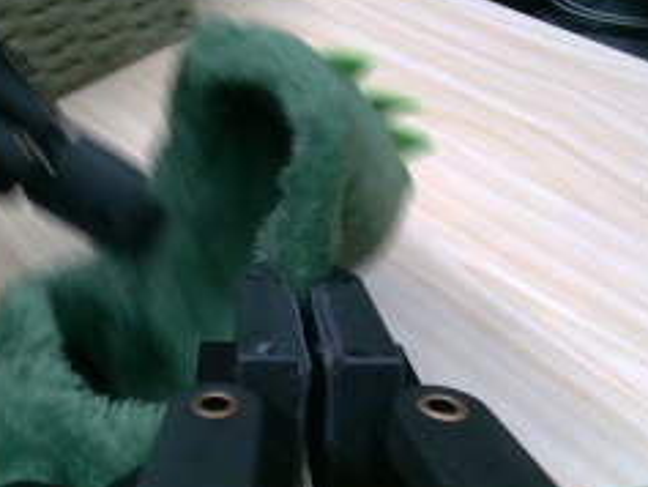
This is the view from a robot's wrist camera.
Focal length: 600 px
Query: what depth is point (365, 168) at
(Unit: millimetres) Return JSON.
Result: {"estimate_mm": 136}
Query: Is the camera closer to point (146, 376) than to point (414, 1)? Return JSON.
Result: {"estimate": true}
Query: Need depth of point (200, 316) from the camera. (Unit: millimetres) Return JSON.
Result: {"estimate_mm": 173}
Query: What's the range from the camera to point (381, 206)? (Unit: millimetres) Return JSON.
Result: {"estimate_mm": 160}
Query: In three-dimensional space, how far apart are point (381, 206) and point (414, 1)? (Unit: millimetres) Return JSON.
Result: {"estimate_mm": 269}
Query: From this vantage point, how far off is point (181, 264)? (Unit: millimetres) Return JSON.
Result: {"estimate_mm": 174}
